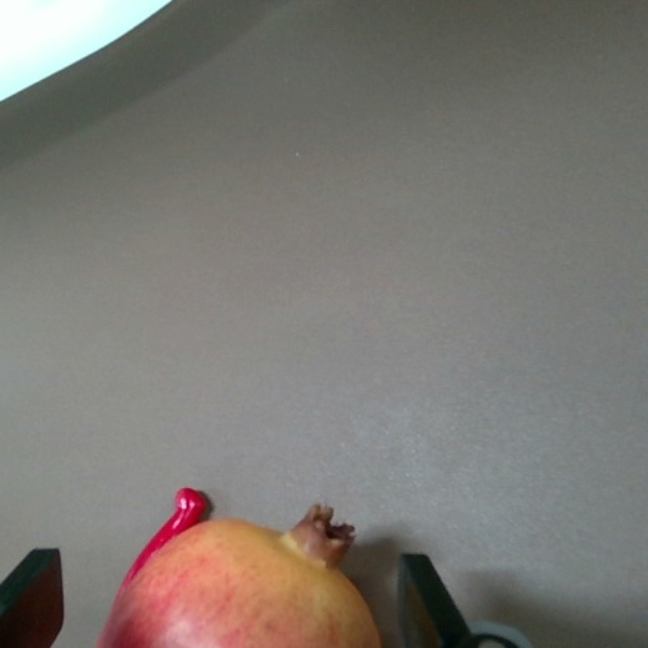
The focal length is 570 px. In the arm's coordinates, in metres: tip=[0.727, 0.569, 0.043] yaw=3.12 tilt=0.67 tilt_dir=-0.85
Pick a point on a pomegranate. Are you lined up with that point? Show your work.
Pomegranate: pixel (240, 629)
Where the gripper would land, going straight down: (235, 565)
Offset right in the image: about 0.014 m
Offset up in the image: about -0.015 m
Image right, in the arm's axes = (cos(yaw), sin(yaw)) = (cos(3.12), sin(3.12)) = (-1.000, 0.022)
Image up, in the arm's axes = (-sin(yaw), cos(yaw)) = (-0.022, -1.000)
Move = offset right * image right + offset up * image up = 0.014 * (-1.000, 0.022) + (-0.015) * (-0.022, -1.000) = (-0.014, 0.015) m
Target = tip + move = (0.727, 0.569) + (-0.014, 0.015) = (0.713, 0.584) m
Length of the move = sqrt((-0.014)^2 + 0.015^2) = 0.021 m
Lined up (within 0.02 m)? 0.021 >= 0.02, so no
